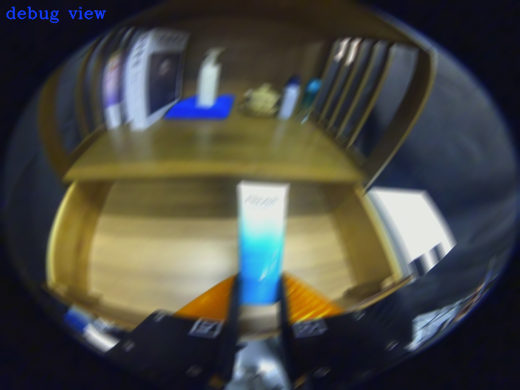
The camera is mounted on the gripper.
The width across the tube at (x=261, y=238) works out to 3.2 cm.
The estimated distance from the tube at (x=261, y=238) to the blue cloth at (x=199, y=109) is 34.4 cm.
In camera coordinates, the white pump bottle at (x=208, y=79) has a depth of 28.4 cm.
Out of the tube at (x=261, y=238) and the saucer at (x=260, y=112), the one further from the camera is the saucer.
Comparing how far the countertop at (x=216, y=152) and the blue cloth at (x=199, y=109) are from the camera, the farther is the blue cloth.
